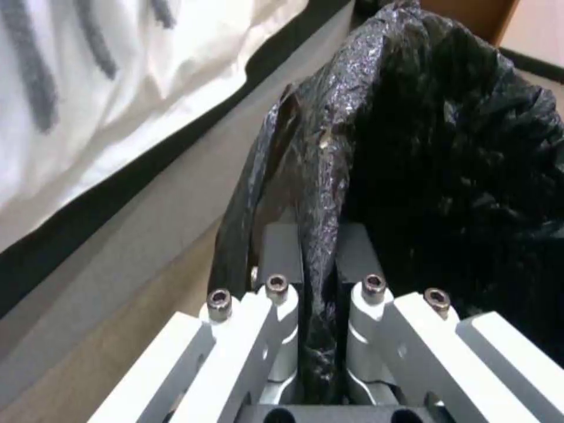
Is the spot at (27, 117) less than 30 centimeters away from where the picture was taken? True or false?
true
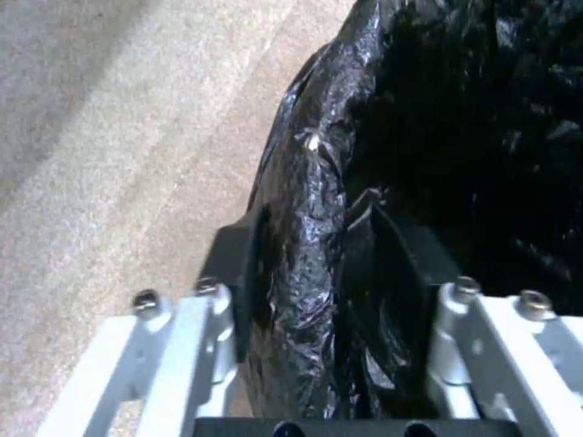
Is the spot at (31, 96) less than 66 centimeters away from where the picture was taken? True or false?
true
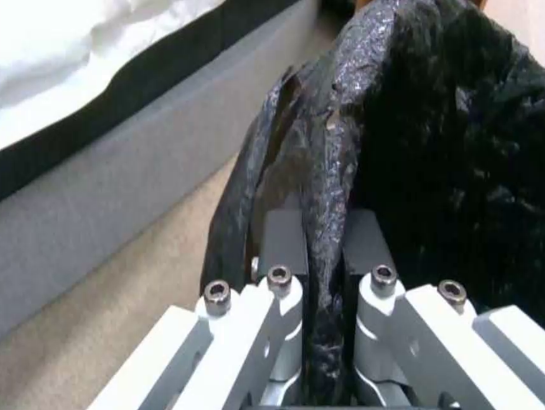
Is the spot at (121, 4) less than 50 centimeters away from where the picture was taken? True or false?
true
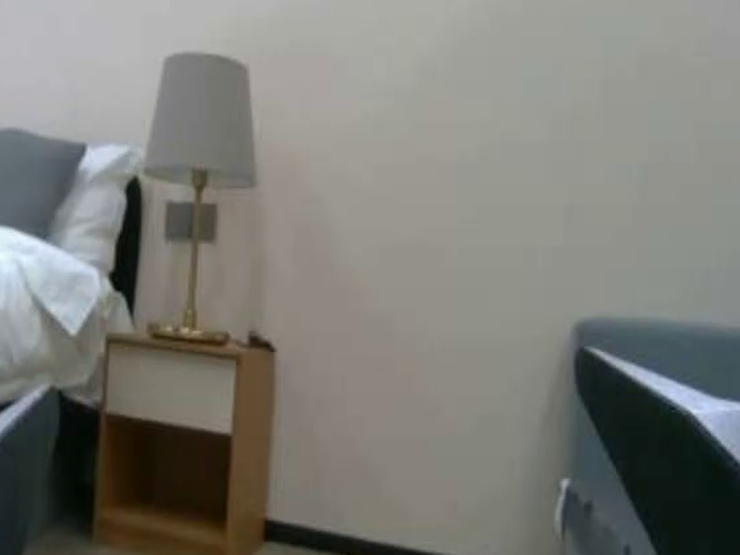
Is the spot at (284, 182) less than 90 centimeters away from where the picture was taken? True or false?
false
